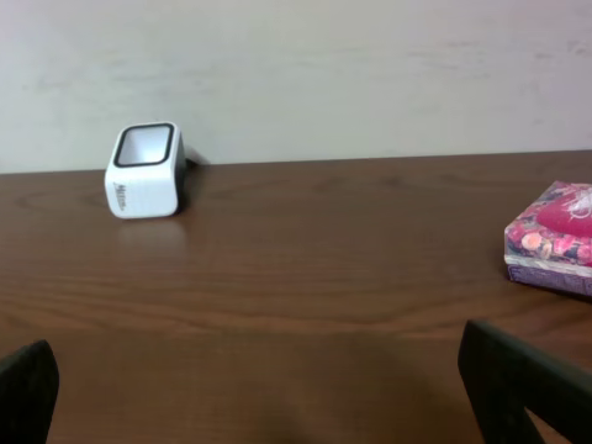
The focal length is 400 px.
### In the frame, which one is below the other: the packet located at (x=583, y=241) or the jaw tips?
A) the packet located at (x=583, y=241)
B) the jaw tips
B)

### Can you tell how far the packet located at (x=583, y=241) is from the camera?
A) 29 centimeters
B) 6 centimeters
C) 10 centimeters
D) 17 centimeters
A)

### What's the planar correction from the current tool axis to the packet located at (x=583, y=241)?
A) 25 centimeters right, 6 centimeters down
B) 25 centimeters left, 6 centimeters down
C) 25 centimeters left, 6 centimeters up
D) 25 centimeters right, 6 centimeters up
A)

